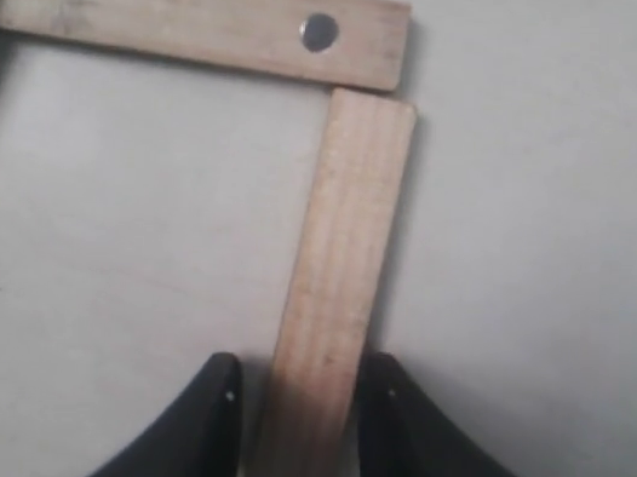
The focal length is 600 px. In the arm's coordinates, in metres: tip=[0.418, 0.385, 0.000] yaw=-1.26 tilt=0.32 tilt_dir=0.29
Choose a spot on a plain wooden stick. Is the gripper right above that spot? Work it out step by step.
Plain wooden stick: at (339, 253)
Spot straight below the gripper: (304, 399)
Error right in the image ≈ 0.006 m
Error up in the image ≈ 0.029 m
Image right, in the arm's axes = (cos(yaw), sin(yaw)) = (cos(-1.26), sin(-1.26)) = (0.306, -0.952)
Image up, in the arm's axes = (-sin(yaw), cos(yaw)) = (0.952, 0.306)
Move = error right * image right + error up * image up = 0.006 * (0.306, -0.952) + 0.029 * (0.952, 0.306) = (0.029, 0.003) m
New position = tip + move = (0.418, 0.385) + (0.029, 0.003) = (0.447, 0.388) m
Distance to move = sqrt(0.029^2 + 0.003^2) = 0.029 m
Lined up (within 0.02 m)? 0.029 >= 0.02, so no
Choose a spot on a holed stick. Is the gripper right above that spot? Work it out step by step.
Holed stick: at (201, 29)
Spot straight below the gripper: (304, 399)
Error right in the image ≈ -0.021 m
Error up in the image ≈ 0.072 m
Image right, in the arm's axes = (cos(yaw), sin(yaw)) = (cos(-1.26), sin(-1.26)) = (0.306, -0.952)
Image up, in the arm's axes = (-sin(yaw), cos(yaw)) = (0.952, 0.306)
Move = error right * image right + error up * image up = -0.021 * (0.306, -0.952) + 0.072 * (0.952, 0.306) = (0.062, 0.042) m
New position = tip + move = (0.418, 0.385) + (0.062, 0.042) = (0.480, 0.427) m
Distance to move = sqrt(0.062^2 + 0.042^2) = 0.075 m
Lined up (within 0.02 m)? 0.075 >= 0.02, so no
